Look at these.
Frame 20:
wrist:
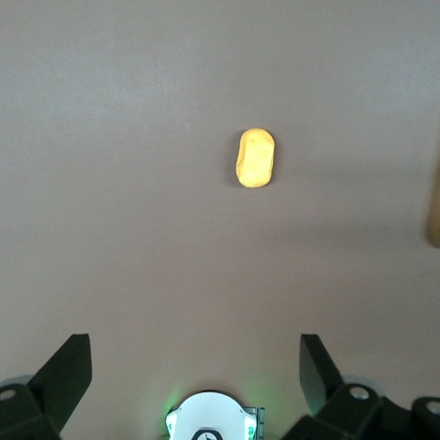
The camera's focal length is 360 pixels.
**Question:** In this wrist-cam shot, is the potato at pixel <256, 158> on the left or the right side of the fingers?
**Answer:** right

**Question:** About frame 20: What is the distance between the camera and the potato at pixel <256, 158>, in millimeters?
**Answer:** 547

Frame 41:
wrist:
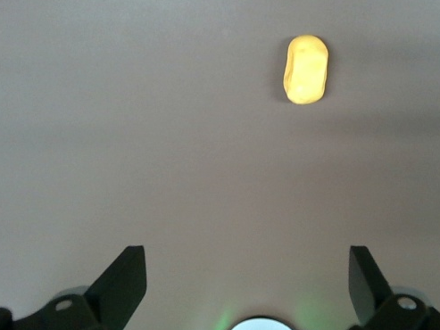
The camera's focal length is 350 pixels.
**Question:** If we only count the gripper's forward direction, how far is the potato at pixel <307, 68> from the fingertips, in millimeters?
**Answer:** 303

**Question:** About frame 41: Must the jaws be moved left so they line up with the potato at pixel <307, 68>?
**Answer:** no

